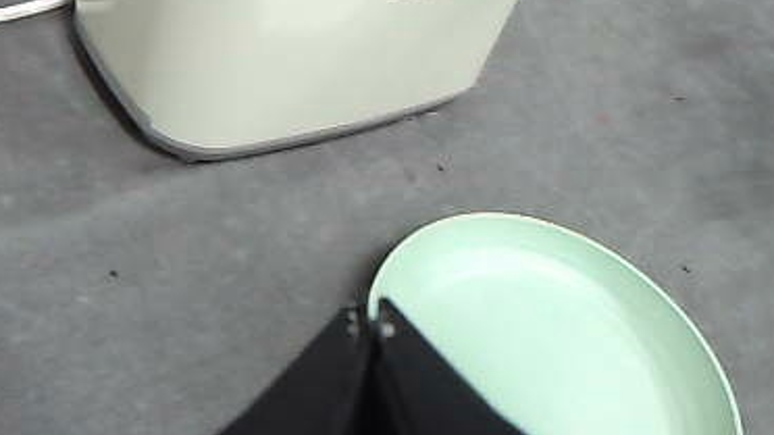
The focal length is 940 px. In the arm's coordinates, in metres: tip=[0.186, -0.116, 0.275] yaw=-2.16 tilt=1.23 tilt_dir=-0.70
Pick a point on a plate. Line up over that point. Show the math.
Plate: pixel (602, 367)
Going straight down, the gripper lands: below the image
Gap right in the image ~ 0.208 m
Gap up in the image ~ 0.217 m
Image right, in the arm's axes = (cos(yaw), sin(yaw)) = (cos(-2.16), sin(-2.16)) = (-0.556, -0.831)
Image up, in the arm's axes = (-sin(yaw), cos(yaw)) = (0.831, -0.556)
Move = gap right * image right + gap up * image up = 0.208 * (-0.556, -0.831) + 0.217 * (0.831, -0.556) = (0.065, -0.293) m
New position = tip + move = (0.186, -0.116) + (0.065, -0.293) = (0.251, -0.409) m
Distance to move = sqrt(0.065**2 + (-0.293)**2) = 0.300 m
Lined up to begin with (within 0.02 m)? 0.300 >= 0.02, so no
